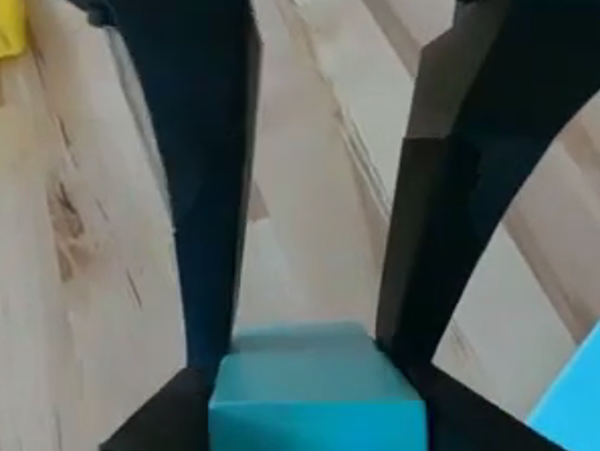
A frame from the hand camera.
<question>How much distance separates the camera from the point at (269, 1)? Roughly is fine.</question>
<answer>354mm</answer>
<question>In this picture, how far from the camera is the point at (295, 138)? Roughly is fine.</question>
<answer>299mm</answer>
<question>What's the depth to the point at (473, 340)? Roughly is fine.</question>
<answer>243mm</answer>
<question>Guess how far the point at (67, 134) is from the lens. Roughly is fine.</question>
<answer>299mm</answer>
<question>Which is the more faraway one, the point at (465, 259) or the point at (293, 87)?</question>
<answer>the point at (293, 87)</answer>
